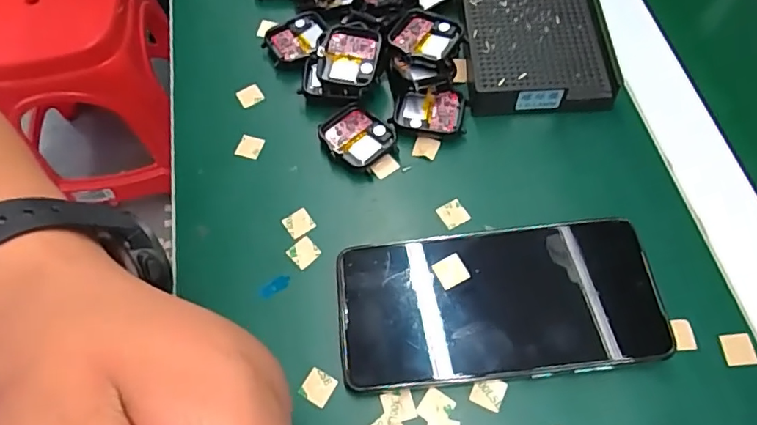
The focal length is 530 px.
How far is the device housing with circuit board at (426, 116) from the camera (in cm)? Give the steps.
Edges: (388, 119), (463, 119)
Real size ≈ 4.8 cm
Apparent size = 463 - 388 = 75 px
Depth = focal length · real size / apparent size = 530 · 4.8 / 75 = 33.9 cm
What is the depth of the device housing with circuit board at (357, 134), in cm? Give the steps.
Edges: (331, 157), (387, 122)
Real size ≈ 4.1 cm
Apparent size = √((387 - 331)² + (157 - 122)²) = 66 px
Depth = focal length · real size / apparent size = 530 · 4.1 / 66 = 32.9 cm
